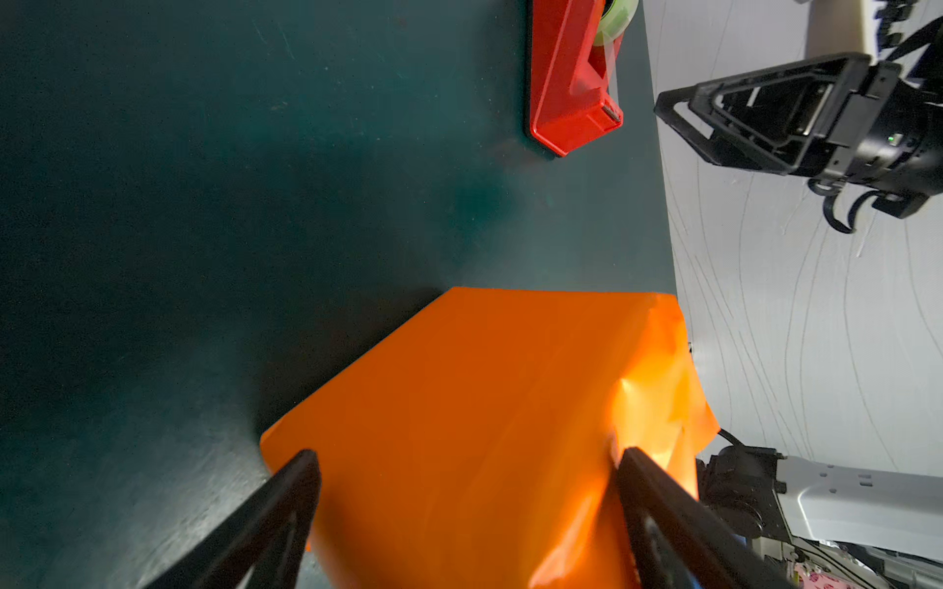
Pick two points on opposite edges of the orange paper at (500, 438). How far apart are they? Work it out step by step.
Real size ≈ 18.2 cm
Edges: (262, 438), (711, 438)
Size in pixels = 711 - 262 = 449 px
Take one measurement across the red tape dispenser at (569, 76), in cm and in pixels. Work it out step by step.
Real size ≈ 6.9 cm
Edges: (530, 76), (614, 78)
Size in pixels = √((614 - 530)² + (78 - 76)²) = 84 px
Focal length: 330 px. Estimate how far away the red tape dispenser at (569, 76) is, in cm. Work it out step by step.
Depth = focal length × real size / size in pixels = 330 × 6.9 / 84 = 27.1 cm
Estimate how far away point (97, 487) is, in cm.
11.1
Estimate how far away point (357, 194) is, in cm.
17.7
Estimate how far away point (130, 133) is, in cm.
11.7
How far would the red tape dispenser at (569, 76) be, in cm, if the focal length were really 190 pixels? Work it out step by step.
Depth = focal length × real size / size in pixels = 190 × 6.9 / 84 = 15.6 cm
